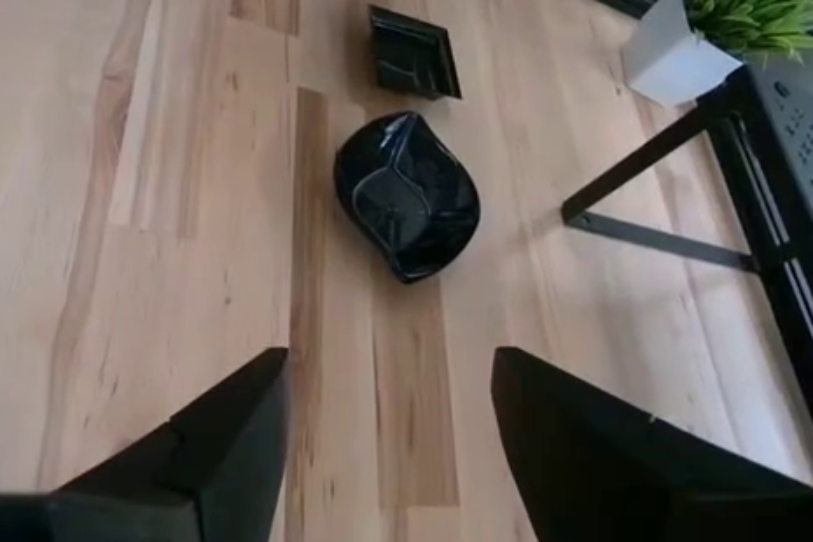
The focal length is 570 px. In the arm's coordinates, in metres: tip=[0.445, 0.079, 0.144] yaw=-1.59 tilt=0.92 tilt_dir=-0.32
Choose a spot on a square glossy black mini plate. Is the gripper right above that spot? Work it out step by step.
Square glossy black mini plate: pixel (411, 46)
Spot straight below the gripper: (237, 482)
Offset right in the picture ≈ 0.085 m
Offset up in the picture ≈ 0.279 m
Picture right, in the arm's axes = (cos(yaw), sin(yaw)) = (cos(-1.59), sin(-1.59)) = (-0.019, -1.000)
Picture up, in the arm's axes = (-sin(yaw), cos(yaw)) = (1.000, -0.019)
Move = offset right × picture right + offset up × picture up = 0.085 × (-0.019, -1.000) + 0.279 × (1.000, -0.019) = (0.277, -0.090) m
Goal = tip + move = (0.445, 0.079) + (0.277, -0.090) = (0.722, -0.011) m
Length of the move = √(0.277² + (-0.090)²) = 0.291 m
Lined up (within 0.02 m)? 0.291 ≥ 0.02, so no
